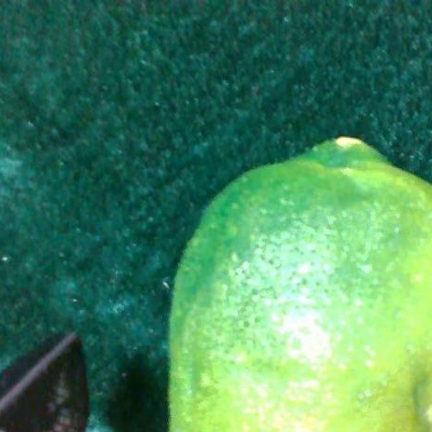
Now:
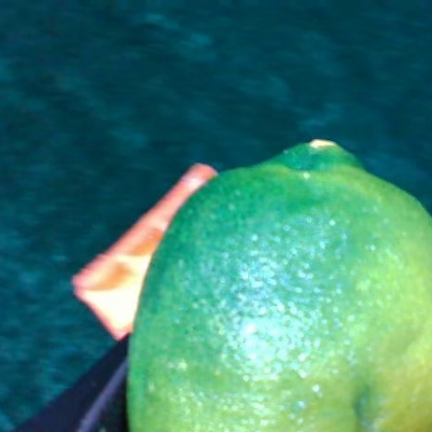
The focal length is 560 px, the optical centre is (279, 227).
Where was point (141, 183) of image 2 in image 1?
out of view
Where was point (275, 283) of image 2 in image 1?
moved
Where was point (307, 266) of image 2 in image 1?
moved
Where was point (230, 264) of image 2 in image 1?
moved
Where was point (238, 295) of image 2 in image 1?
moved
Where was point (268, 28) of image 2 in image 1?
out of view
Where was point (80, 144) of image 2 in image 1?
out of view
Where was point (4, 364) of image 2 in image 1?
out of view
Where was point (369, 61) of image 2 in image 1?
out of view
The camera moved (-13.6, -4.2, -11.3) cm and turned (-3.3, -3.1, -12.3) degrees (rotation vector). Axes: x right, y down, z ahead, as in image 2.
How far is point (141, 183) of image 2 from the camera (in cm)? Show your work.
Same point in image 1: out of view, so can't triangulate
Estimated depth ≈ 27.2 cm
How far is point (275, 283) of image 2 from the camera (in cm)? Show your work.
Same point in image 1: it moved, so can't triangulate
Estimated depth ≈ 8.2 cm
